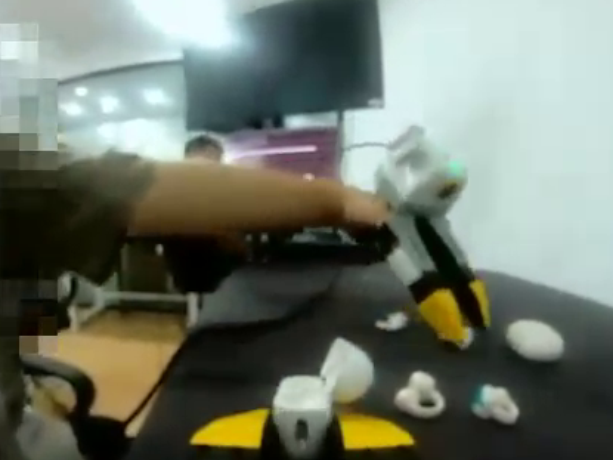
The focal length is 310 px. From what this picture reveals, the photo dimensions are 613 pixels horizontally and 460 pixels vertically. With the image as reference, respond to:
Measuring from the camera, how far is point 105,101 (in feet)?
7.421

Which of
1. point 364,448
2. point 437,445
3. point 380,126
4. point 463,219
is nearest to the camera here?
point 364,448

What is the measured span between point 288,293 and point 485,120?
0.769 meters

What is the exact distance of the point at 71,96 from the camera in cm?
218.1

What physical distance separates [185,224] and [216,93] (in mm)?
731

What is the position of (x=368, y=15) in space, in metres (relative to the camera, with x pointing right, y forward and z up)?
(0.149, 0.624, 0.527)

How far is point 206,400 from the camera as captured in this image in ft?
0.504

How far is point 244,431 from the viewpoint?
0.080m

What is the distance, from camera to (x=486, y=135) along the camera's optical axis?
2.544 feet

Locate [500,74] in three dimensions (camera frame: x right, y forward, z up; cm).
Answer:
(53.7, 68.3, 45.6)

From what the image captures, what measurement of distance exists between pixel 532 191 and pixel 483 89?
1.165 ft

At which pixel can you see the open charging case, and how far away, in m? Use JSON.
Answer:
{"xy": [349, 373], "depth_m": 0.107}

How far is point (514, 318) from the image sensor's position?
0.317 m

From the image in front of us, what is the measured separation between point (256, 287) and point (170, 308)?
1.994 metres

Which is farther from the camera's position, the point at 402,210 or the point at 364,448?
the point at 402,210

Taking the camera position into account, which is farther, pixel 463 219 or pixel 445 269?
pixel 463 219

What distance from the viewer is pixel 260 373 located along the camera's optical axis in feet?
0.629

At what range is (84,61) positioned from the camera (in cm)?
207.6
